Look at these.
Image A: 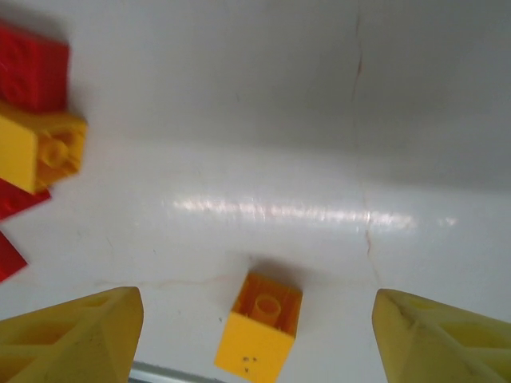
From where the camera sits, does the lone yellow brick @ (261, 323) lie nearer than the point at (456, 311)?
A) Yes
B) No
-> B
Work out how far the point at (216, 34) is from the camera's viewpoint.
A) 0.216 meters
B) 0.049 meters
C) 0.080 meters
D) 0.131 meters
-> D
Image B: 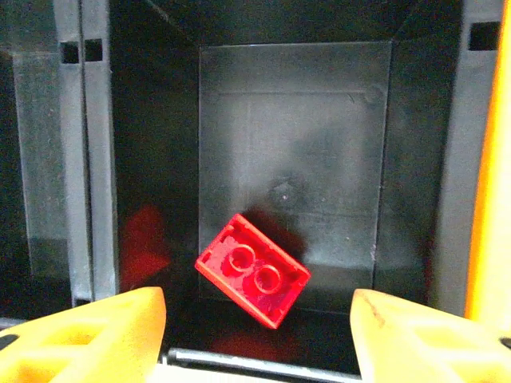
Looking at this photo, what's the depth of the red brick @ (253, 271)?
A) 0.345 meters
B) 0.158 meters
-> B
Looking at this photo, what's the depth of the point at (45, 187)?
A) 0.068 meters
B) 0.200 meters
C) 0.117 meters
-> B
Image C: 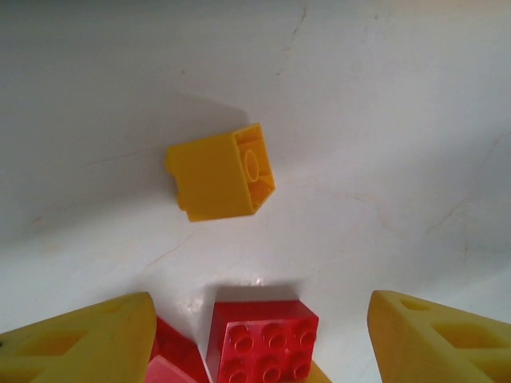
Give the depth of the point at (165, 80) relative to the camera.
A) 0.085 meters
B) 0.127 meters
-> B
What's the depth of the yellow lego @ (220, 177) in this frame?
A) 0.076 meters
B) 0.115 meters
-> B
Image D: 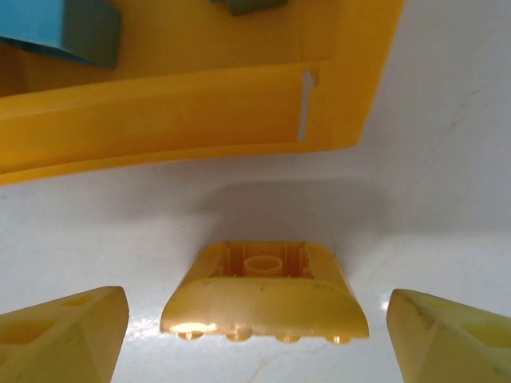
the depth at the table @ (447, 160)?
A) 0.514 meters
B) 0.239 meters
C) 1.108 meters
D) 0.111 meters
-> D
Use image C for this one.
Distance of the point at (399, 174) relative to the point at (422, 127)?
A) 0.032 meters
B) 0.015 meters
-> A
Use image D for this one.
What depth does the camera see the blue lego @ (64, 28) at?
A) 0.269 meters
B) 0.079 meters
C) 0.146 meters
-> B
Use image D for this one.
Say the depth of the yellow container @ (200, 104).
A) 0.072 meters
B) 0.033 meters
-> A
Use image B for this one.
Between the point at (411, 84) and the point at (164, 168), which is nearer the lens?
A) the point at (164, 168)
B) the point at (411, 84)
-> B
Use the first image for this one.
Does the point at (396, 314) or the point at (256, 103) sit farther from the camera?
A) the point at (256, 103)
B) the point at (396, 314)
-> A
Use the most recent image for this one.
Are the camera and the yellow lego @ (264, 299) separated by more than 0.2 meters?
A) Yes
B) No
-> B
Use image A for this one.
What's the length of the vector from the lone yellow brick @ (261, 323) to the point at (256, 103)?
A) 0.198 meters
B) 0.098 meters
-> B
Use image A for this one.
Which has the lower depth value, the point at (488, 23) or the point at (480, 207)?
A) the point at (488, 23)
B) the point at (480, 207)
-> A
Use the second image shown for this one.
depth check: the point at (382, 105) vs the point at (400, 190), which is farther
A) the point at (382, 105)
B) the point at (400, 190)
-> A
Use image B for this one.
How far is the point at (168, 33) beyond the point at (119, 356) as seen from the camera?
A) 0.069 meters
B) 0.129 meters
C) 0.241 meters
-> A
